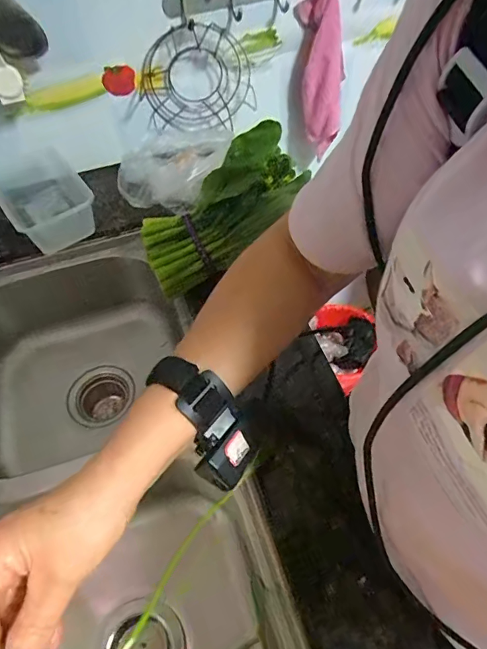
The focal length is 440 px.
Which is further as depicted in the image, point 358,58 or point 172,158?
point 358,58

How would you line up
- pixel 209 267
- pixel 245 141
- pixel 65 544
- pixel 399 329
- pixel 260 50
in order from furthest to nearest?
pixel 260 50 > pixel 209 267 > pixel 245 141 > pixel 65 544 > pixel 399 329

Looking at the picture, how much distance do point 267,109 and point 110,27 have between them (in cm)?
30.3

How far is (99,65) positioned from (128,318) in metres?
0.49

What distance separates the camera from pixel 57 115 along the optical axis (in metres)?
0.76

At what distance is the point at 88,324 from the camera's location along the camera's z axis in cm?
78.4

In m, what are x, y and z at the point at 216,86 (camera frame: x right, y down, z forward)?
(-0.049, -0.426, 0.793)

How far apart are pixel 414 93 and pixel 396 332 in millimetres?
120

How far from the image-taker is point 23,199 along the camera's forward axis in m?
0.75

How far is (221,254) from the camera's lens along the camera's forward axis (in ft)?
1.92

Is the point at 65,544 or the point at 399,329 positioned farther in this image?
the point at 65,544

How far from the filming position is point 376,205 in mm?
272

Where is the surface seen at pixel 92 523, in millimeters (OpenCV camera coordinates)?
(-88, 116, 259)

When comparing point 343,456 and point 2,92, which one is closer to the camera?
point 343,456

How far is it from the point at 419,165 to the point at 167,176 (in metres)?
0.54

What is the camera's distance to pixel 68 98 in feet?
2.49

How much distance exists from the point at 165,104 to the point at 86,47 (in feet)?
0.50

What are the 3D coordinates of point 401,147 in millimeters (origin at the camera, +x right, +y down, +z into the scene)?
(87, -97, 244)

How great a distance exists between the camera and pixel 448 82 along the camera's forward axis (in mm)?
209

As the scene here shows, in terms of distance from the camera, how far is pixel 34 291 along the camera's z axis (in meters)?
0.74

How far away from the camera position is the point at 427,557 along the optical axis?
11.68 inches

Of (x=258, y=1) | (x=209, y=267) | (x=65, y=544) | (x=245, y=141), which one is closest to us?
(x=65, y=544)

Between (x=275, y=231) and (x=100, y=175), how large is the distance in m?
0.53
